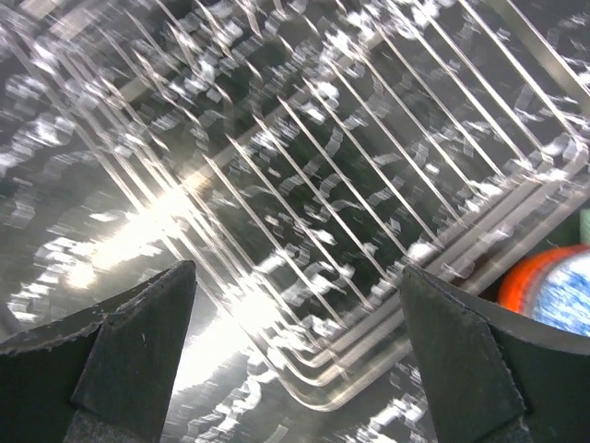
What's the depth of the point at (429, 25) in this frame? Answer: Maybe 15.0 inches.
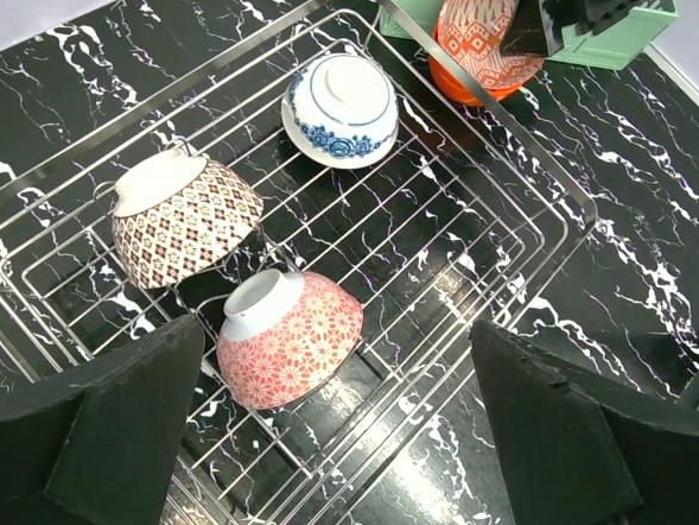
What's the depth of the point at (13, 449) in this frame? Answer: Maybe 2.4 inches.
